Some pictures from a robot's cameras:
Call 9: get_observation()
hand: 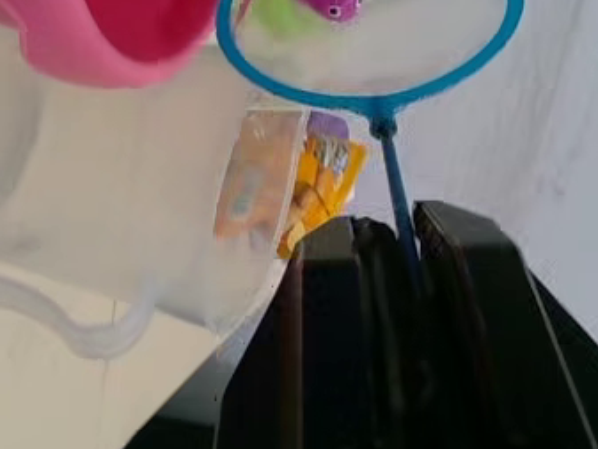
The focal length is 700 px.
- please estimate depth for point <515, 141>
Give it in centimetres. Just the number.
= 75.0
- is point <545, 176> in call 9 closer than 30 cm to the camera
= Nope.
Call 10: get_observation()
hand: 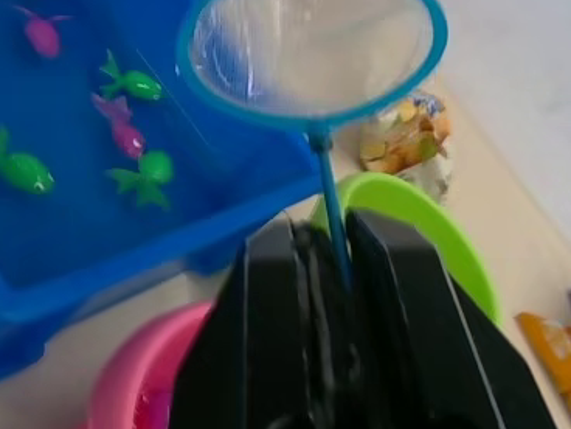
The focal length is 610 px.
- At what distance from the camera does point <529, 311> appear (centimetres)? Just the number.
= 57.0
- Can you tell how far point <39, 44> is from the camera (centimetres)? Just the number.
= 32.3
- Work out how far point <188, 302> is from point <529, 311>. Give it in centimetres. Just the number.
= 39.5
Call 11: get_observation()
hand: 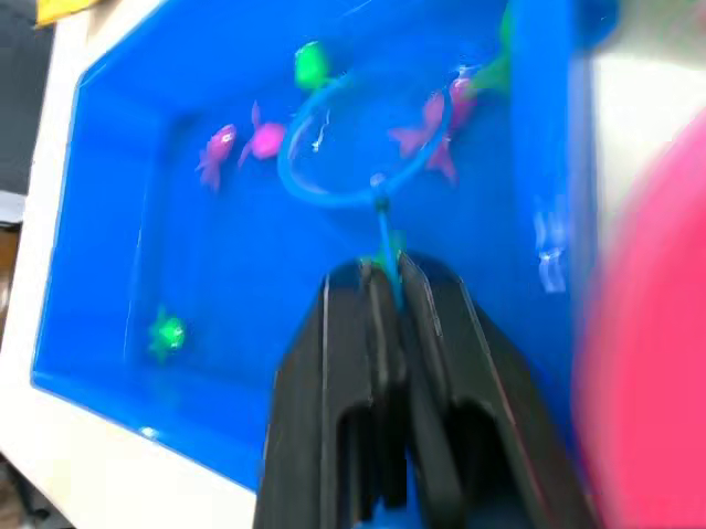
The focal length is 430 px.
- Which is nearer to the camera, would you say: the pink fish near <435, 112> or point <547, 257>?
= point <547, 257>
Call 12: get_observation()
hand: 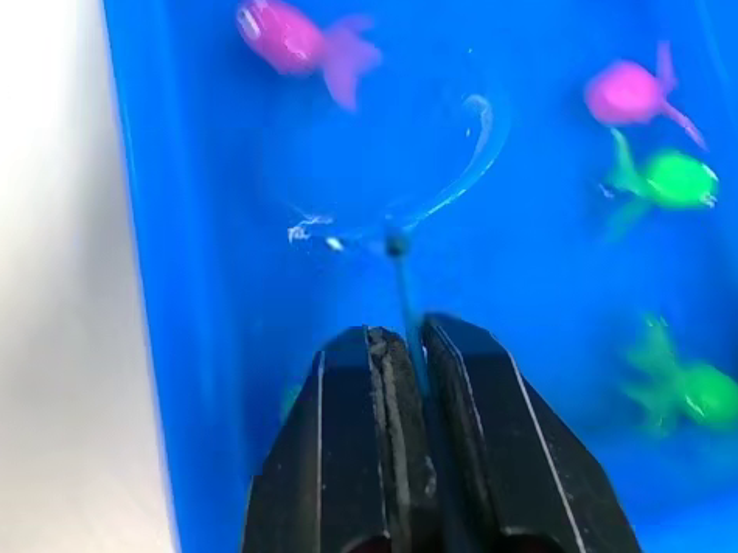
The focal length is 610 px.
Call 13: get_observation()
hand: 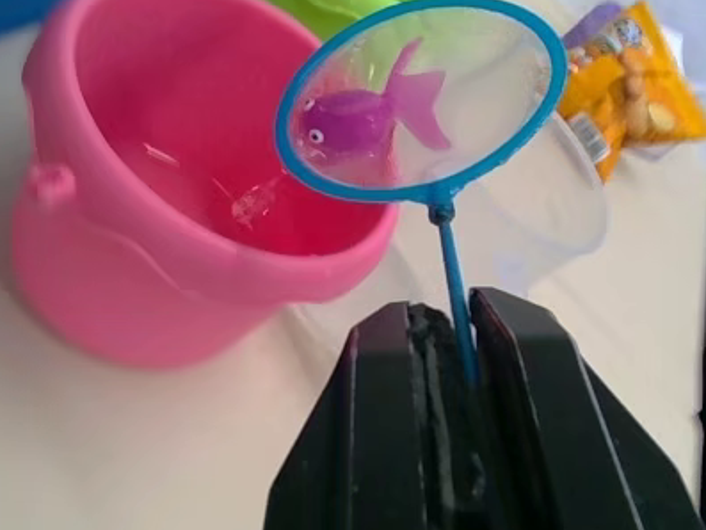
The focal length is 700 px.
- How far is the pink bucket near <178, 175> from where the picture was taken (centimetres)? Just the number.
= 27.7
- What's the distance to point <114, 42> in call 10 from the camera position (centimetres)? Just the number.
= 36.7
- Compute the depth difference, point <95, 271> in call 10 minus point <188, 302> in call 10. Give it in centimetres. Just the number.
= -8.3
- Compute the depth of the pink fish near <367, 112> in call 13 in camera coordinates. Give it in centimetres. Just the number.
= 18.7
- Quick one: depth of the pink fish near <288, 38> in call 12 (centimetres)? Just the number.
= 14.7
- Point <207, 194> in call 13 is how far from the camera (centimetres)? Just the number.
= 27.9
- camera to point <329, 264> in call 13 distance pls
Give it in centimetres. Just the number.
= 20.2
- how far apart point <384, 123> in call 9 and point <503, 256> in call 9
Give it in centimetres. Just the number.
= 9.6
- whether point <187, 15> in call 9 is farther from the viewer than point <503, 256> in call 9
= Yep.
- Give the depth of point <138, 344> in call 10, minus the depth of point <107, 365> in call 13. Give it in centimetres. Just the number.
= -3.9
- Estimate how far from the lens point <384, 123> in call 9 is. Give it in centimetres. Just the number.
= 16.3
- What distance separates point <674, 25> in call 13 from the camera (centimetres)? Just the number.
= 69.3
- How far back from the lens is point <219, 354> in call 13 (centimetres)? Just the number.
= 25.5
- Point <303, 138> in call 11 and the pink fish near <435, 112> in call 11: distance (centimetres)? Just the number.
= 6.1
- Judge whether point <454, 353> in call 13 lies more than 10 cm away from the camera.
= Nope.
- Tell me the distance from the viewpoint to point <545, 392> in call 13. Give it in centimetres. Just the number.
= 6.5
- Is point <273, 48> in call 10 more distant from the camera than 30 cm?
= Nope.
